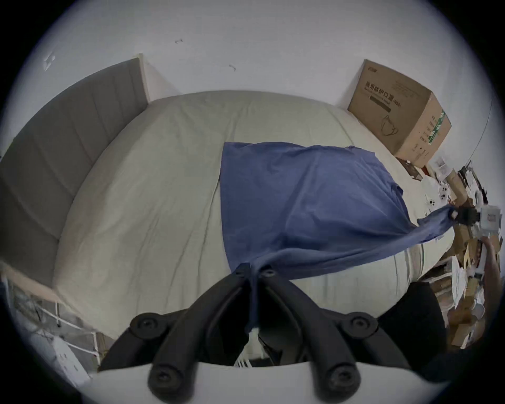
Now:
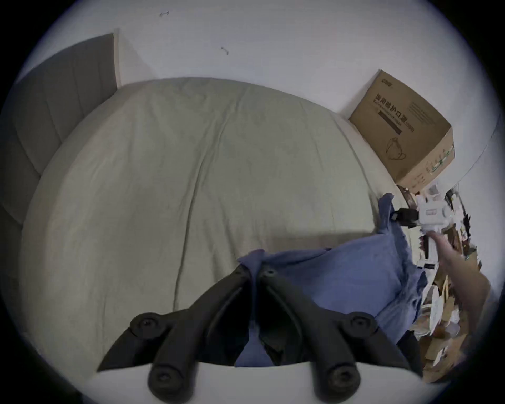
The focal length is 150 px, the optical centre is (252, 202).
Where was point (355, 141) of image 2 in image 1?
[349, 125]
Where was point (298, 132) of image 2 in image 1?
[294, 121]
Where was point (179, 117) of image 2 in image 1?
[208, 119]
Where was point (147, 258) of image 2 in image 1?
[196, 184]
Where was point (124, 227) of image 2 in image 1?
[181, 173]
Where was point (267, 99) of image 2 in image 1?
[270, 102]
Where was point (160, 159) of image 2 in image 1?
[201, 141]
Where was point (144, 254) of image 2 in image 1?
[194, 183]
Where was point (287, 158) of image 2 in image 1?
[283, 137]
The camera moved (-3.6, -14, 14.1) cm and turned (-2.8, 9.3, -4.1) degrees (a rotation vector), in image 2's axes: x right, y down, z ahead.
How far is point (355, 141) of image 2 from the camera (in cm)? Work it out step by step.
In image 1: (349, 125)
Lens distortion: too large to triangulate
Depth ≈ 59.4 cm
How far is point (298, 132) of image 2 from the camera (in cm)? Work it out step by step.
In image 1: (294, 121)
Lens distortion: too large to triangulate
Depth ≈ 42.7 cm
